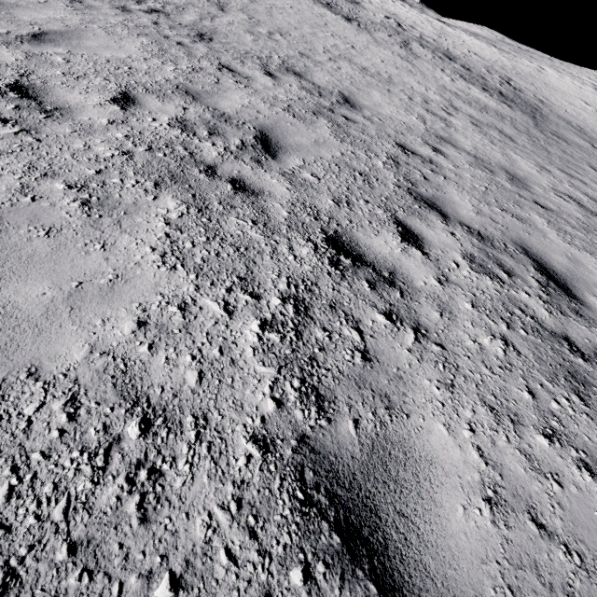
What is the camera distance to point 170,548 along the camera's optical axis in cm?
119

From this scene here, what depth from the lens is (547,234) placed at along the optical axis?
4719 mm

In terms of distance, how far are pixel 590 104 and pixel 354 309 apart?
28968 millimetres

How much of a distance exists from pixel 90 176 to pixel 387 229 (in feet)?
9.93

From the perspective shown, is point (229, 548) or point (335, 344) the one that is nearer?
point (229, 548)

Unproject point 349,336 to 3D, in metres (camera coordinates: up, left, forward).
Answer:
(-0.28, -0.38, 2.20)

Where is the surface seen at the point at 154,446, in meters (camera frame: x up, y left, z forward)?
(-0.70, 0.68, 1.41)

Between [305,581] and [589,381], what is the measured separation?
2856 mm

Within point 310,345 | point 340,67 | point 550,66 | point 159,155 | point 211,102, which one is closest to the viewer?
point 310,345

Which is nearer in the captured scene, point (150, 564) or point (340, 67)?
point (150, 564)

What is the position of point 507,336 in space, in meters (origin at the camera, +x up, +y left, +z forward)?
(-0.34, -1.90, 2.71)

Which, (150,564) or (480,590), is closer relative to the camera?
(150,564)

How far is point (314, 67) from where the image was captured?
845cm

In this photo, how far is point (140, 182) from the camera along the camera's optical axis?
2.83 metres

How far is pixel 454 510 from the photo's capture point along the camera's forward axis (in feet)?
5.13

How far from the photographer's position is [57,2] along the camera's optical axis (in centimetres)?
623

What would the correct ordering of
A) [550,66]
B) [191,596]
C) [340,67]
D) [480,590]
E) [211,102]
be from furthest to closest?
[550,66] → [340,67] → [211,102] → [480,590] → [191,596]

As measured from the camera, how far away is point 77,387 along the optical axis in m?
1.49

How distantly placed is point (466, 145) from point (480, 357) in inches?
278

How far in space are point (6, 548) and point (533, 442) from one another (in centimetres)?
276

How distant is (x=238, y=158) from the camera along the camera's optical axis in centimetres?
371

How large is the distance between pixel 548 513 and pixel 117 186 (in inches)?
154

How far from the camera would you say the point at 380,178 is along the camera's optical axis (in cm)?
445
